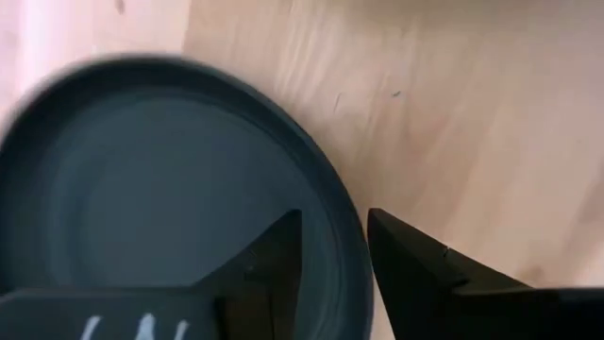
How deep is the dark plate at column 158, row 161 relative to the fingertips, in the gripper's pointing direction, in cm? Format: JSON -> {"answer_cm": 5.0}
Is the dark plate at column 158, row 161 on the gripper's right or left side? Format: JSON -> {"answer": "left"}
